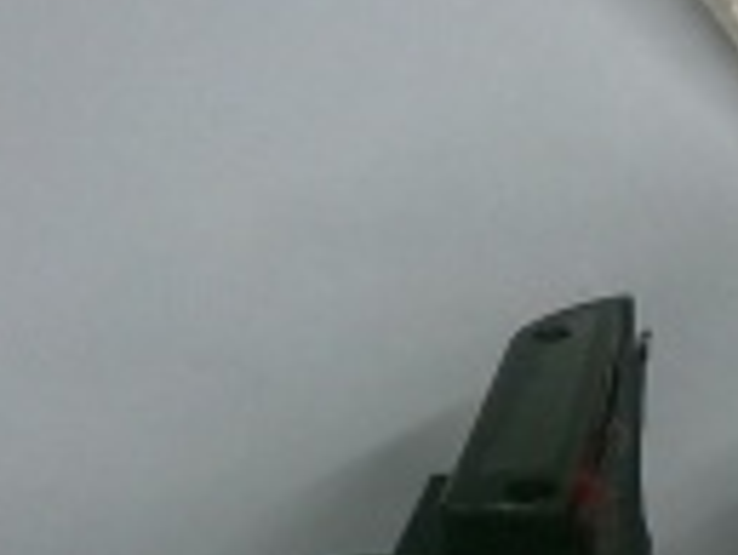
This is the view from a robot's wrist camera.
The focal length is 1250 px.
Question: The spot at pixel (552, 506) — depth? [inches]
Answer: 2.9in

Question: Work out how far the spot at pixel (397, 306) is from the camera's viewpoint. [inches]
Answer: 5.4in

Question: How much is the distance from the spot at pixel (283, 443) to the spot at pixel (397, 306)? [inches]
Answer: 0.7in

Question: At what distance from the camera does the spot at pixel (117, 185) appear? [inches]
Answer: 5.9in

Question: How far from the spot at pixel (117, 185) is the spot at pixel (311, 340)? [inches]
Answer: 1.2in

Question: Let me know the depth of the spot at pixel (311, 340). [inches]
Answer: 5.4in

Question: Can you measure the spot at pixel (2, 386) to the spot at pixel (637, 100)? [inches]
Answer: 2.9in

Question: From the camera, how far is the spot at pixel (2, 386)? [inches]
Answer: 5.5in

